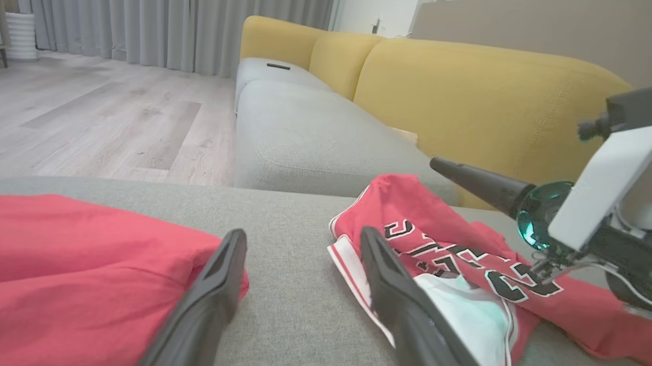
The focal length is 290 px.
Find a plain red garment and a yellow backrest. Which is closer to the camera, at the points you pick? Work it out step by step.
Plain red garment: at (441, 244), depth ~ 32.0 cm
Yellow backrest: at (342, 47), depth ~ 182.5 cm
Compare the depths: 32.0 < 182.5
Answer: plain red garment
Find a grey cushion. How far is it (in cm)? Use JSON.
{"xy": [304, 362], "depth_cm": 20.9}
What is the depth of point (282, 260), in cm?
29.4
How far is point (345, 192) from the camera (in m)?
0.670
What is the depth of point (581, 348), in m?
0.268
